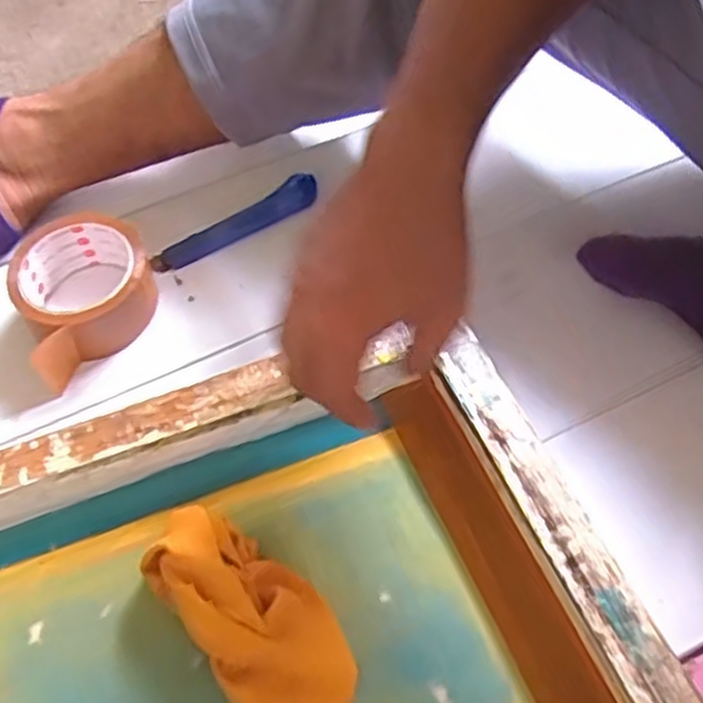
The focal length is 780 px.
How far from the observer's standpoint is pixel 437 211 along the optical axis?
377 mm

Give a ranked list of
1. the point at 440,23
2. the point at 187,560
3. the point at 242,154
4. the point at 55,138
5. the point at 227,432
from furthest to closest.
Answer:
the point at 242,154 → the point at 55,138 → the point at 227,432 → the point at 187,560 → the point at 440,23

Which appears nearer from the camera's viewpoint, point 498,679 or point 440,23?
point 440,23

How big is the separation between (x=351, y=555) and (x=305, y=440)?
0.077 m

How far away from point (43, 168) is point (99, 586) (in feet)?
1.008

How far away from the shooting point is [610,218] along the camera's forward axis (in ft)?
1.961

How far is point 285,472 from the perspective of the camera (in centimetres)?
49.6

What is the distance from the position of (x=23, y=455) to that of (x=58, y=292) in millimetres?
155

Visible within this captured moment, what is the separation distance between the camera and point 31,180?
0.565m

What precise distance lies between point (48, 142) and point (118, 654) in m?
0.359

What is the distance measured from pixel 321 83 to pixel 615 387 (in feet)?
0.956

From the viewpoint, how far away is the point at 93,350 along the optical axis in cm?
53.4

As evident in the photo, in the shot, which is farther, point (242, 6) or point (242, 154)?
point (242, 154)

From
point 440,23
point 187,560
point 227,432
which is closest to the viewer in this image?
point 440,23

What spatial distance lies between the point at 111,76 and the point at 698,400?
459 mm

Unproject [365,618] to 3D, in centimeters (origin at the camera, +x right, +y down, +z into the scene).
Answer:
(0.6, 14.7, 45.4)

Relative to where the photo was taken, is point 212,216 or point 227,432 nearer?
point 227,432

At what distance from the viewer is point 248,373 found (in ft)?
1.610

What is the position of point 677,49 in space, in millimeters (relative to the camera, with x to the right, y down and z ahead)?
(200, -187, 482)

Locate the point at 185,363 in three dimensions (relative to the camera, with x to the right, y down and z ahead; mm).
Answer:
(-116, 8, 541)

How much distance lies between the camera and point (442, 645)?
0.450 metres

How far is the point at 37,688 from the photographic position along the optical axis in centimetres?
43.2

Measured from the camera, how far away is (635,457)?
1.656ft
